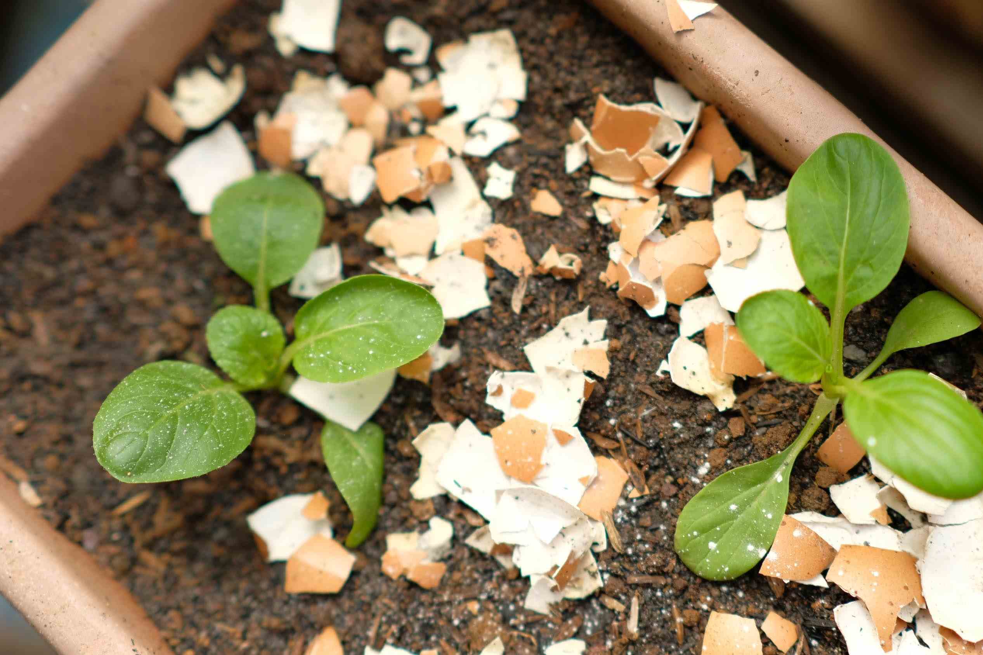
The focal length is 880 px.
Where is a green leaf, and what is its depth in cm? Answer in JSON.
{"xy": [848, 220], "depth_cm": 16.8}
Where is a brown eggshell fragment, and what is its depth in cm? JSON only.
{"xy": [878, 583], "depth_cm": 17.1}
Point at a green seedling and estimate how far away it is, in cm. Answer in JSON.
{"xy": [809, 351], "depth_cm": 16.3}
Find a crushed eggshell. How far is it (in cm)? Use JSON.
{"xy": [975, 585], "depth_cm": 16.9}
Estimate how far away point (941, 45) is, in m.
0.206
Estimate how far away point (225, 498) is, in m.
0.210
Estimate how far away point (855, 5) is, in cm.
20.4
